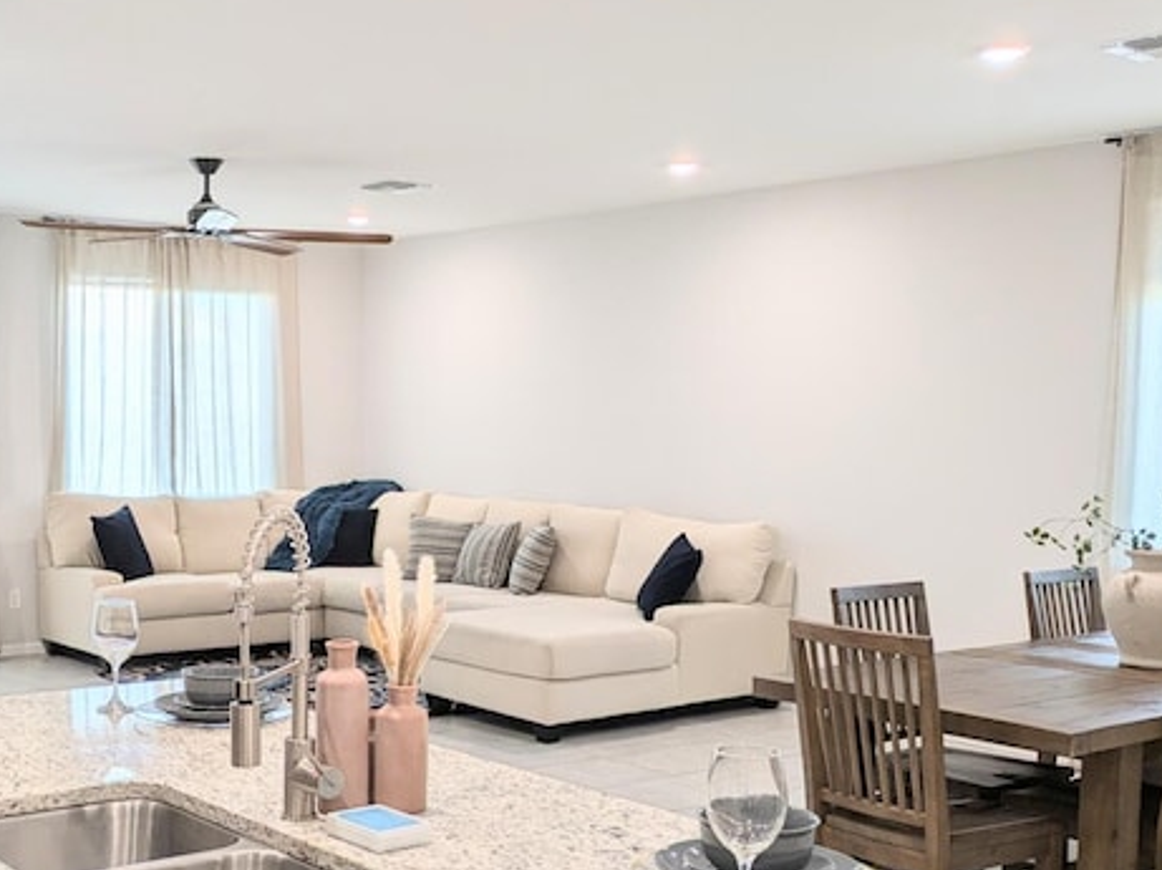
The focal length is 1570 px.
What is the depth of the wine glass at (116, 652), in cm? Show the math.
Edge pixels: (116, 595), (116, 720)
Actual span ≈ 23.3 cm
Span in the image = 720 − 595 = 125 px
Distance from the camera = focal length × actual span ÷ span in the image = 1570 × 23.3 ÷ 125 = 292.6 cm
